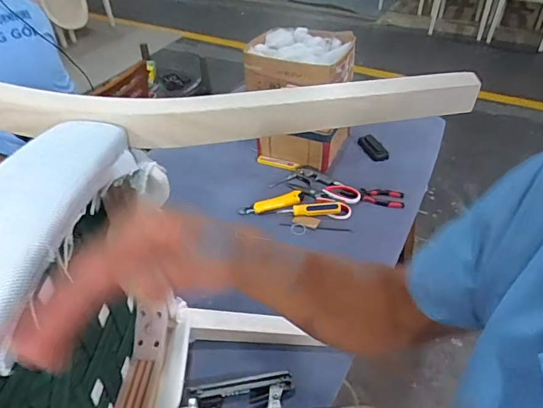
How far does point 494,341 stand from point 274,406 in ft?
1.563

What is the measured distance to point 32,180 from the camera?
35.7 cm

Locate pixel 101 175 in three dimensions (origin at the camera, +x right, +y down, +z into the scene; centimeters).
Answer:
(-16.4, -2.7, 40.5)

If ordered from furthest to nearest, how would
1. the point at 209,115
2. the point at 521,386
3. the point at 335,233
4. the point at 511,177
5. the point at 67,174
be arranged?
the point at 335,233 → the point at 209,115 → the point at 67,174 → the point at 511,177 → the point at 521,386

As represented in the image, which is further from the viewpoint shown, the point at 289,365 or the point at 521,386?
the point at 289,365

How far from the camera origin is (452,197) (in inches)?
85.78

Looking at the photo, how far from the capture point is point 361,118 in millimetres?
435

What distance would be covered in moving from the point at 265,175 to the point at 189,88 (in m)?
1.199

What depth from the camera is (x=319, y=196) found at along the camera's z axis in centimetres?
105.8

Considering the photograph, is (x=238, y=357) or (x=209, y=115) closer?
(x=209, y=115)

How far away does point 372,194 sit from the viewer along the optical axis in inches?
42.20

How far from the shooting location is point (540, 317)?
0.253 metres

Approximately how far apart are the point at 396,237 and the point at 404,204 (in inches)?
3.58

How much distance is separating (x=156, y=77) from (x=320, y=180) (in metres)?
1.464

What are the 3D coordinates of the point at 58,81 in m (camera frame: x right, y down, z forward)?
(-0.834, -0.481, 1.647)

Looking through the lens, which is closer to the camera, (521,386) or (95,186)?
(521,386)

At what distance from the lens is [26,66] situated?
5.195 feet

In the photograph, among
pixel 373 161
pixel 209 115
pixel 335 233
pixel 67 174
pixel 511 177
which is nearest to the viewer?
pixel 511 177

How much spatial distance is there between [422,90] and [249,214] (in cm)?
64.9

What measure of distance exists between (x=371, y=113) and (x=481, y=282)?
20.2 cm

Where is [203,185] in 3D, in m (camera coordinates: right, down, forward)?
(-0.166, -0.044, 1.026)

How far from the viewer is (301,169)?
45.03 inches

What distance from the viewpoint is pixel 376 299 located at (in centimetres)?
38.5
